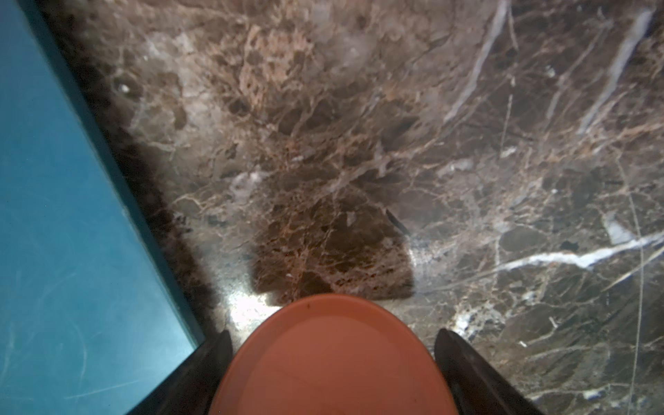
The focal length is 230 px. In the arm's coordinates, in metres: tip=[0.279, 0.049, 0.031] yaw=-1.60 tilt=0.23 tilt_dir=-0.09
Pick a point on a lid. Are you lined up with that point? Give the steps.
Lid: pixel (333, 356)
Spot straight below the gripper: (330, 346)
Gap right in the picture ≈ 0.001 m
Gap up in the picture ≈ 0.012 m (measured in the arm's xy plane; from this camera angle, the point appears below the landing spot)
Picture right, in the arm's axes = (cos(yaw), sin(yaw)) = (cos(-1.60), sin(-1.60)) = (-0.029, -1.000)
Picture up, in the arm's axes = (-sin(yaw), cos(yaw)) = (1.000, -0.029)
Move = gap right * picture right + gap up * picture up = 0.001 * (-0.029, -1.000) + 0.012 * (1.000, -0.029) = (0.012, -0.001) m
New position = tip + move = (0.279, 0.049) + (0.012, -0.001) = (0.291, 0.048) m
Distance to move = sqrt(0.012^2 + (-0.001)^2) = 0.012 m
Lined up (within 0.02 m)? 0.012 < 0.02, so yes
